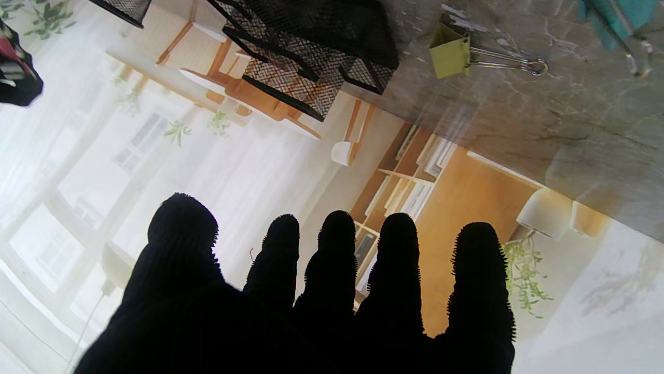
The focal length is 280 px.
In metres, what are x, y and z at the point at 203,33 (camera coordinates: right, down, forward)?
(-0.302, -0.391, 0.702)

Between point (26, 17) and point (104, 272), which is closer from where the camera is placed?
point (104, 272)

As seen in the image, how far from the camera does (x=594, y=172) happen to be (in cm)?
33.2

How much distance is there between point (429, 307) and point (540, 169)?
29.0 cm

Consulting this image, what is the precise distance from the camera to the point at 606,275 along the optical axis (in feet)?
1.49

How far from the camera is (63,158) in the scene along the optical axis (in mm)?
694

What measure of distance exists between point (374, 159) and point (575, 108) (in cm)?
34.2

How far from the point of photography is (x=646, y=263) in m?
0.44

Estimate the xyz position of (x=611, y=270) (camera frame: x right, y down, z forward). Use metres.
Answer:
(0.468, 0.130, 0.453)

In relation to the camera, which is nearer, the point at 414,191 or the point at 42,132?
the point at 414,191

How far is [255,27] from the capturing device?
0.32 m

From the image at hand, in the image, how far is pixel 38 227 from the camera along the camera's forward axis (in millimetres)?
654

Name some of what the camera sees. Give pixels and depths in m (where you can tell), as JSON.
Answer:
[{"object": "yellow-green binder clip", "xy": [450, 50], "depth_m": 0.221}, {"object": "black mesh desk organizer", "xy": [312, 46]}]

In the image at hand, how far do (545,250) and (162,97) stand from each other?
873mm

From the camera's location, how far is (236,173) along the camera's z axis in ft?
1.93

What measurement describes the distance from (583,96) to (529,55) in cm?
5.7

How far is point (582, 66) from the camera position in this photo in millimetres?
184
